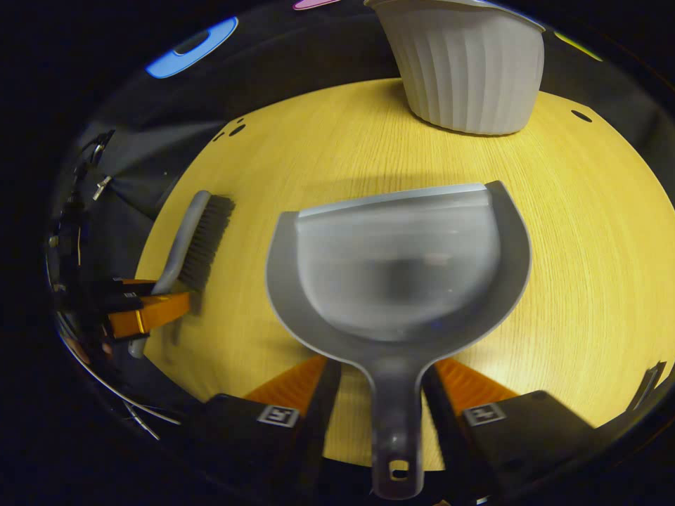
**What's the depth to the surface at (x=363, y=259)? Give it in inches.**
7.1 inches

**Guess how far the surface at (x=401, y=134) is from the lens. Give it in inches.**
9.6 inches

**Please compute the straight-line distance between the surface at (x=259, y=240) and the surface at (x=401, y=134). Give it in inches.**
9.0 inches

